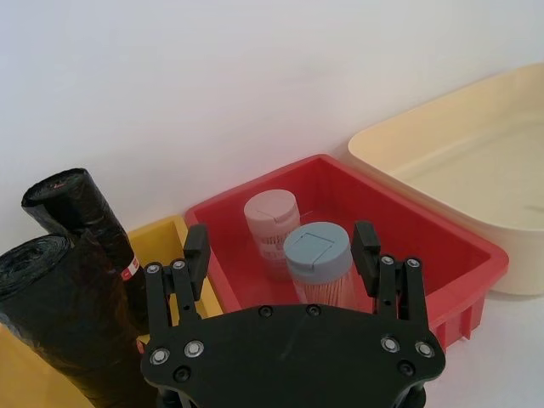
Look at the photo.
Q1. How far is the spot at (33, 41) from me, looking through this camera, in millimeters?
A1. 267

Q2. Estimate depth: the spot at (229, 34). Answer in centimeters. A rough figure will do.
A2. 32

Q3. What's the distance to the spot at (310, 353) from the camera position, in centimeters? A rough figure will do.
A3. 10

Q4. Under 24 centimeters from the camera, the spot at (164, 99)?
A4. No

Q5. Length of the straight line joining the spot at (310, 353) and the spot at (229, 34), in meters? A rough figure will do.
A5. 0.31

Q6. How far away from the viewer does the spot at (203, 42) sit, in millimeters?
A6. 315

